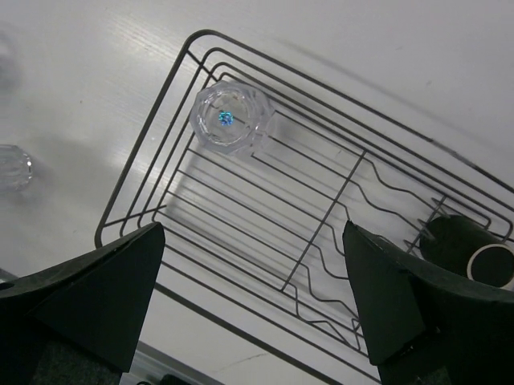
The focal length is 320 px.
The side-to-side move that centers the gripper on the dark mug at <461, 248> is 8.0 in to the right.
The photo places the dish rack at <254, 224> at a depth of 16.4 in.
Along the tool axis, the dark mug at <461, 248> sits beyond the tool tip by 3.0 in.
